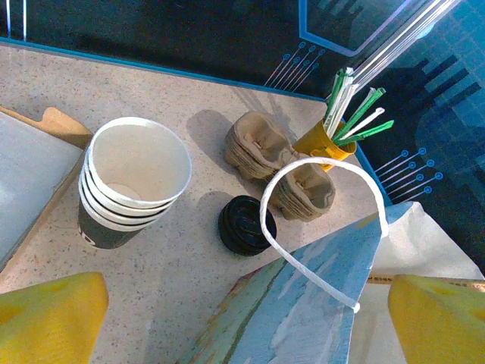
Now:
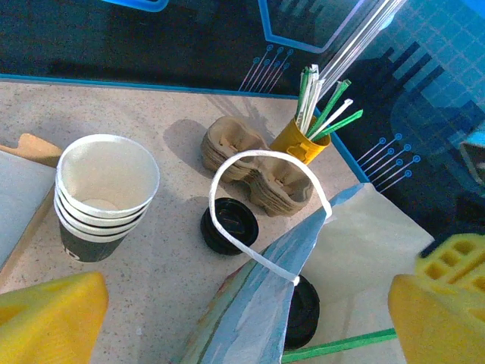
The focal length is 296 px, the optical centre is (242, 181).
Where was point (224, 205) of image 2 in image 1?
[244, 203]
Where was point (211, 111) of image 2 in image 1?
[236, 104]
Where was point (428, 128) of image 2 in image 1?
[455, 146]
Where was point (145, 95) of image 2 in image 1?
[172, 80]
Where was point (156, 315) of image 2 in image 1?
[167, 311]
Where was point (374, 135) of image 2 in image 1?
[397, 147]
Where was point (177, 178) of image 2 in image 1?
[197, 170]
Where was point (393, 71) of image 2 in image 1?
[425, 83]
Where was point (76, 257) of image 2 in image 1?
[92, 242]
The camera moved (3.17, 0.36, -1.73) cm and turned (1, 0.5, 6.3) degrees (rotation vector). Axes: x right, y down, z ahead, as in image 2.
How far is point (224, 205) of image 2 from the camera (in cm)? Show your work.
In image 1: (244, 203)
Lens distortion: small
Without the rotation = (244, 203) rotated by (-1, -0.5, -6.3) degrees = (244, 208)
Shift in x = 244 - 224 = 20 px
Pixels from centre = 244 - 242 = 2 px
Depth = (focal length × move right - pixels from centre × move ahead) / shift = (296 × 3.17 - 2 × (-1.73)) / 20 = (938.32 - (-3.46)) / 20 = 941.78 / 20 = 47.1 cm
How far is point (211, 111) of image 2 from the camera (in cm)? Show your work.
In image 1: (236, 104)
Lens distortion: small
Without the rotation = (236, 104) rotated by (-1, -0.5, -6.3) degrees = (225, 111)
Shift in x = 225 - 211 = 14 px
Pixels from centre = 225 - 242 = -17 px
Depth = (focal length × move right - pixels from centre × move ahead) / shift = (296 × 3.17 - (-17) × (-1.73)) / 14 = (938.32 - 29.41) / 14 = 908.91 / 14 = 64.9 cm
